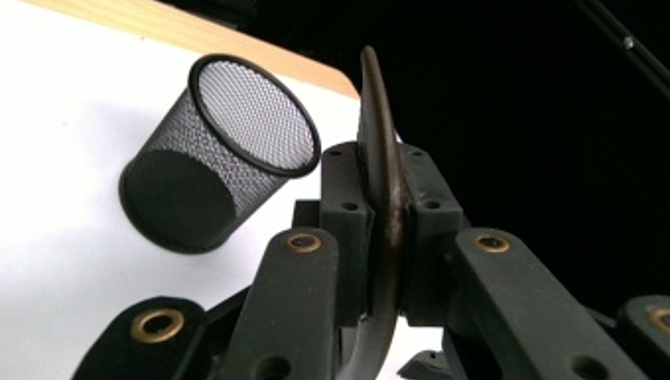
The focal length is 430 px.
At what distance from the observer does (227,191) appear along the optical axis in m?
0.240

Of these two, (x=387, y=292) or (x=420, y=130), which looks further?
(x=420, y=130)

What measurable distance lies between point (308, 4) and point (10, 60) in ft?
4.296

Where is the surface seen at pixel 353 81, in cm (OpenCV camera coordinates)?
(6.9, -39.4, 154.7)

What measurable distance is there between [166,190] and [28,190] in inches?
2.79

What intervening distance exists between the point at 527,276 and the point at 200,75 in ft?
0.684

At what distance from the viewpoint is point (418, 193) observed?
0.090 metres

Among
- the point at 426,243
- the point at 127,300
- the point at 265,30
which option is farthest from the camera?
the point at 265,30

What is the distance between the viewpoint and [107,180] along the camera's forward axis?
0.270 m

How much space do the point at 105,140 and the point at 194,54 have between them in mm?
159

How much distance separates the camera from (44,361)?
19.6cm

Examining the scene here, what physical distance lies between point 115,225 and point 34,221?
0.041 meters

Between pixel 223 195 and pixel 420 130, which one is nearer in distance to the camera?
pixel 223 195

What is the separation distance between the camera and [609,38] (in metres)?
0.984

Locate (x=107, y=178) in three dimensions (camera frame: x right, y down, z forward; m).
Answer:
(-0.143, -0.008, 0.271)

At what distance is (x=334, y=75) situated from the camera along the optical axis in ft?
2.238

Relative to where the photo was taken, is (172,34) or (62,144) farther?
(172,34)

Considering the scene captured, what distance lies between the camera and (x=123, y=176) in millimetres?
275

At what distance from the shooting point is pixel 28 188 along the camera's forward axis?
9.21 inches

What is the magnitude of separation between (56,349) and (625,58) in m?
1.167

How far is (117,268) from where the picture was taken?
24.3cm

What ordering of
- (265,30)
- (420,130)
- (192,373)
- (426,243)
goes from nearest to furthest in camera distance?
1. (192,373)
2. (426,243)
3. (420,130)
4. (265,30)

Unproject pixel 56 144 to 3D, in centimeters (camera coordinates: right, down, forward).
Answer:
(-16.9, -2.8, 26.0)
